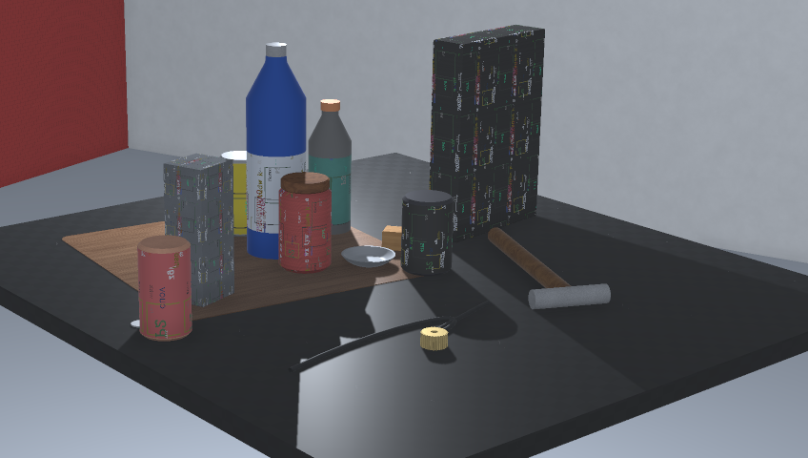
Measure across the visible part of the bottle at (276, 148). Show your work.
Actual size ≈ 31.5 cm
Opposite edges: (276, 43), (276, 259)
Size in the image = 259 − 43 = 216 px
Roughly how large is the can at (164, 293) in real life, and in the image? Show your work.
Actual size ≈ 13.3 cm
Opposite edges: (163, 235), (166, 341)
Size in the image = √((166 − 163)² + (341 − 235)²) = 106 px
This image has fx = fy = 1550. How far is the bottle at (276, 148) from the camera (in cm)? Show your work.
Distance = focal length × actual size ÷ size in the image = 1550 × 31.5 ÷ 216 = 226.0 cm
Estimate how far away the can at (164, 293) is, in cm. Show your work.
Distance = focal length × actual size ÷ size in the image = 1550 × 13.3 ÷ 106 = 194.5 cm
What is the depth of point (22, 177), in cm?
617.5
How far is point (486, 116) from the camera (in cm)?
237.4
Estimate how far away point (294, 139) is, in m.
2.239
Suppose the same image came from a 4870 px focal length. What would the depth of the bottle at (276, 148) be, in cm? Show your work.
Distance = focal length × actual size ÷ size in the image = 4870 × 31.5 ÷ 216 = 710.2 cm
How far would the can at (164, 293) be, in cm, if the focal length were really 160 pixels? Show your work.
Distance = focal length × actual size ÷ size in the image = 160 × 13.3 ÷ 106 = 20.1 cm
